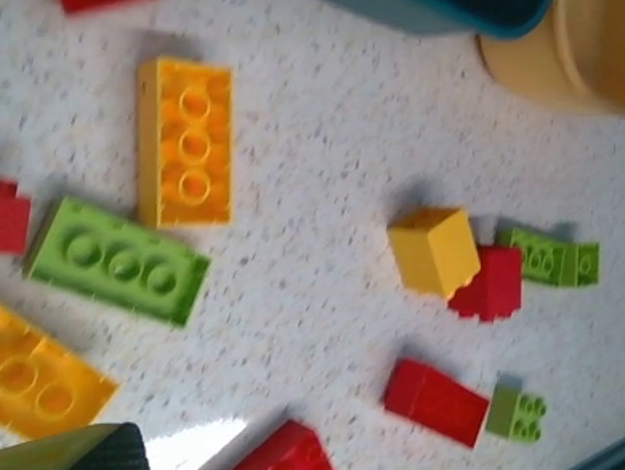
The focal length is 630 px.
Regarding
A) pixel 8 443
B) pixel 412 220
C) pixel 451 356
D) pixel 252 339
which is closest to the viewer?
pixel 8 443

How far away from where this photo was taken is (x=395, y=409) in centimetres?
33.7

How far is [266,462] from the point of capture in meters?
0.29

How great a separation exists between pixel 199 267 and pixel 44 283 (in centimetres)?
5.9

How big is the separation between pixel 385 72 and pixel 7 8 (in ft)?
0.59

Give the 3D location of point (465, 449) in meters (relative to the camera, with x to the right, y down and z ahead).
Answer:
(0.098, 0.138, 0.392)

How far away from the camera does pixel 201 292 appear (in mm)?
279

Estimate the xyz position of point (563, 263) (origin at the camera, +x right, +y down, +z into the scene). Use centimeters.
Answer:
(17.8, 2.1, 42.7)

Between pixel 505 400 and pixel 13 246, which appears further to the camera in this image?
pixel 505 400

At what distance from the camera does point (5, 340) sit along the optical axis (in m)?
0.22

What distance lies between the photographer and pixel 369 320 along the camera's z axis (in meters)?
0.34

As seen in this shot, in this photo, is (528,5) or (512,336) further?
(512,336)

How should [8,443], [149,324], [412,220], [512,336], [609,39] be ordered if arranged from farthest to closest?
[609,39] > [512,336] > [412,220] > [149,324] > [8,443]

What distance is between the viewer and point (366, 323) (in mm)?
336

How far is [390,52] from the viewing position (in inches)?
13.19

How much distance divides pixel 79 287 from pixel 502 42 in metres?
0.26

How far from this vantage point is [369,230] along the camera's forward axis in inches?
13.15

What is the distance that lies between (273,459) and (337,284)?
90 millimetres

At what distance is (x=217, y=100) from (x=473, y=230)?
19.5cm

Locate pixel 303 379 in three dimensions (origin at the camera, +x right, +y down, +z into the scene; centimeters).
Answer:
(-0.4, 7.2, 31.4)

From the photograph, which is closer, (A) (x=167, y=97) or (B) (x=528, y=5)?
(A) (x=167, y=97)

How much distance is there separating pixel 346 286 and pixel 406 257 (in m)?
0.04

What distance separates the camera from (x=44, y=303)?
0.24 m
